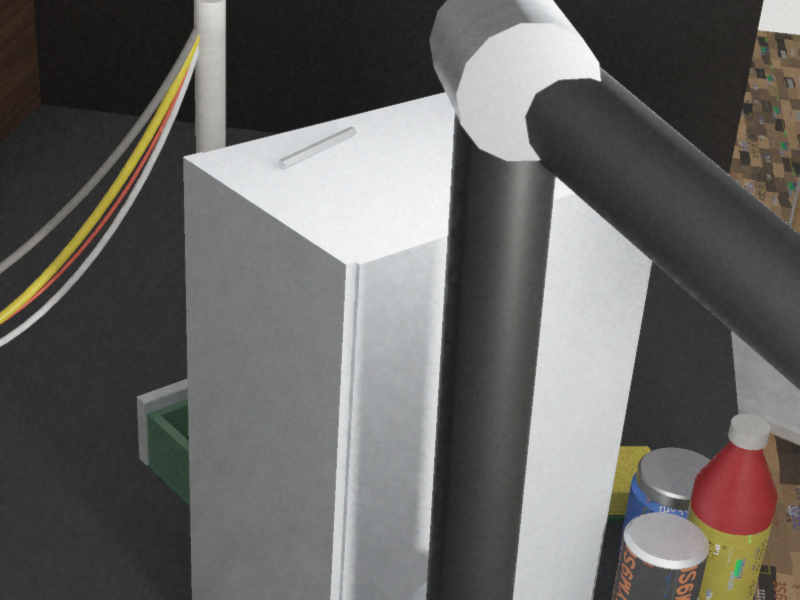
Q: Would you say the bottle @ (735, 510) is behind the spot at pixel (730, 244), depth-wise, from the camera's view?
A: yes
Q: Verify: the spot at pixel (40, 251) has smaller depth from the camera than the spot at pixel (234, 561).
A: no
Q: The spot at pixel (186, 472) is how far from the camera in cm?
A: 107.8 cm
Q: Compare the depth of the spot at pixel (411, 11) and the spot at pixel (484, 54). Which is farther?
A: the spot at pixel (411, 11)
Q: Tell me how far it is between the spot at pixel (730, 244) and the spot at pixel (234, 561). In cm, please.
A: 53.2 cm
Q: How far away does the spot at pixel (268, 353) sit from the point where this was shot in cm?
A: 87.4 cm
Q: distance from the bottle @ (735, 510) to the spot at pixel (411, 11) in cm?
A: 102.6 cm
